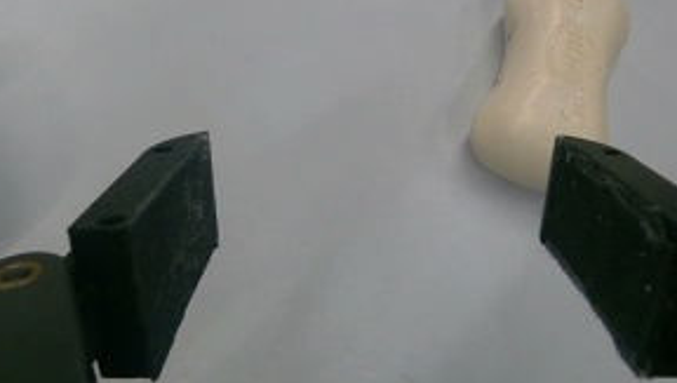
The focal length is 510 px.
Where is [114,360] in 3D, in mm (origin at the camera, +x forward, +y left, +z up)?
(78, 34, -25)

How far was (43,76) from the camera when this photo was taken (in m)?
0.201

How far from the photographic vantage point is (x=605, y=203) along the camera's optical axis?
0.085 m

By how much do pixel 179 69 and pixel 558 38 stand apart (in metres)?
0.147

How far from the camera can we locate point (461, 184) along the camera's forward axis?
0.198m

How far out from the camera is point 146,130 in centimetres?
19.7

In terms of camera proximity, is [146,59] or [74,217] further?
[146,59]

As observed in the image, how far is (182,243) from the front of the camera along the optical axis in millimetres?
90

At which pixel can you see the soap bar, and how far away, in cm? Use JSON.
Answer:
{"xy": [553, 76], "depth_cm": 18.0}

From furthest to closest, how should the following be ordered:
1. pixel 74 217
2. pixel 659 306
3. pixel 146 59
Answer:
pixel 146 59
pixel 74 217
pixel 659 306

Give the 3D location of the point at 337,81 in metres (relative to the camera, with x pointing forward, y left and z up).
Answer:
(0.209, 0.000, 0.045)

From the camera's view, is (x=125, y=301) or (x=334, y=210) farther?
(x=334, y=210)

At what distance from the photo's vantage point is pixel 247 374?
0.173 meters

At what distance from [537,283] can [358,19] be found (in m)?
0.129

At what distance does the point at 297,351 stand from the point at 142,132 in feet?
0.331

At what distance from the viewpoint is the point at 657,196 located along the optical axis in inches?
3.10

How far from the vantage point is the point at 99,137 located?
7.68 inches

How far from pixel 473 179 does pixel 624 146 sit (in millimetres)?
68
